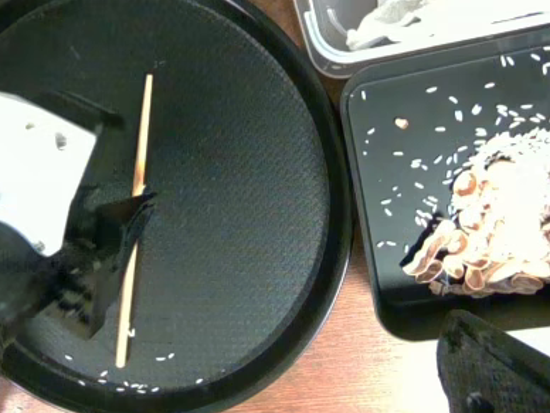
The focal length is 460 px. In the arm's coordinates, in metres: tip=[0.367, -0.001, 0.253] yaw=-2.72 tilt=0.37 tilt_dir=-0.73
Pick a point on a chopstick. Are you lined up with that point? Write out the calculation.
Chopstick: pixel (146, 94)
Where the gripper would land: (272, 178)
Gap right in the picture ≈ -0.097 m
Gap up in the picture ≈ 0.063 m
Picture right, in the arm's axes = (cos(yaw), sin(yaw)) = (cos(-2.72), sin(-2.72)) = (-0.912, -0.409)
Picture up, in the arm's axes = (-sin(yaw), cos(yaw)) = (0.409, -0.912)
Move = gap right · picture right + gap up · picture up = -0.097 · (-0.912, -0.409) + 0.063 · (0.409, -0.912) = (0.114, -0.018) m
New position = tip + move = (0.367, -0.001) + (0.114, -0.018) = (0.481, -0.019) m
Length of the move = √(0.114² + (-0.018)²) = 0.115 m
Lined up (within 0.02 m)? 0.115 ≥ 0.02, so no
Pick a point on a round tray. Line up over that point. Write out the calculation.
Round tray: pixel (102, 23)
Where the gripper would land: (272, 178)
Gap right in the picture ≈ -0.131 m
Gap up in the picture ≈ 0.118 m
Picture right, in the arm's axes = (cos(yaw), sin(yaw)) = (cos(-2.72), sin(-2.72)) = (-0.912, -0.409)
Picture up, in the arm's axes = (-sin(yaw), cos(yaw)) = (0.409, -0.912)
Move = gap right · picture right + gap up · picture up = -0.131 · (-0.912, -0.409) + 0.118 · (0.409, -0.912) = (0.168, -0.054) m
New position = tip + move = (0.367, -0.001) + (0.168, -0.054) = (0.535, -0.055) m
Length of the move = √(0.168² + (-0.054)²) = 0.176 m
Lined up before moving (within 0.02 m)? 0.176 ≥ 0.02, so no
